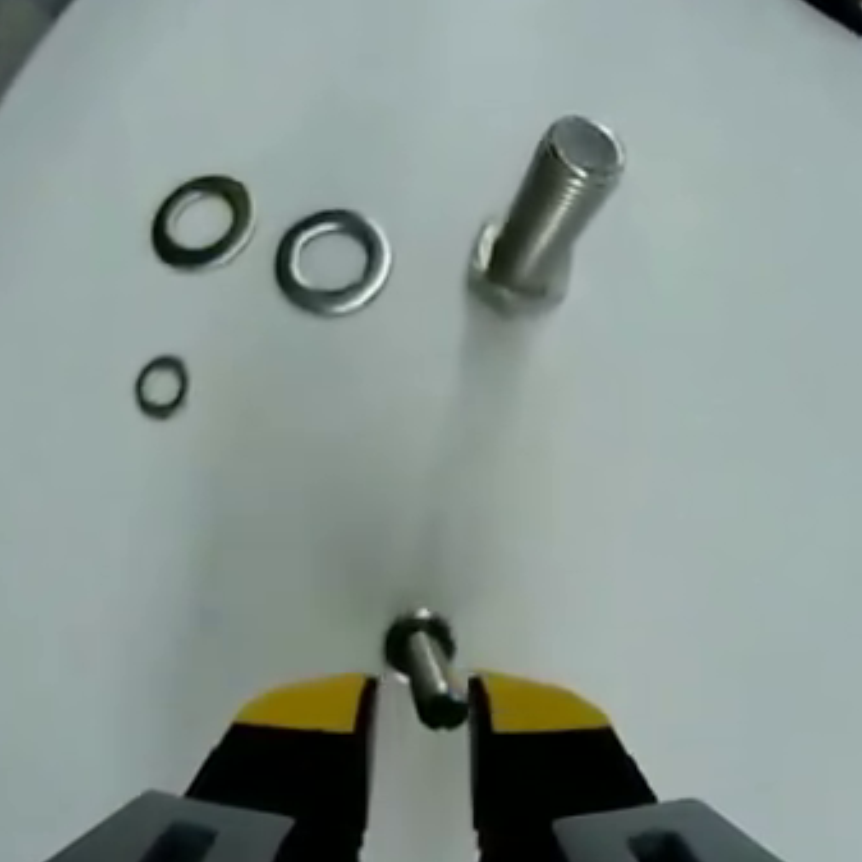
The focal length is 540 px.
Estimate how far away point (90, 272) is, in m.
0.155
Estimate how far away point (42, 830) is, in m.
0.127
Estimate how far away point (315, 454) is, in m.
0.151
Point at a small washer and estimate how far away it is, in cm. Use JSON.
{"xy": [326, 300], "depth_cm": 15.6}
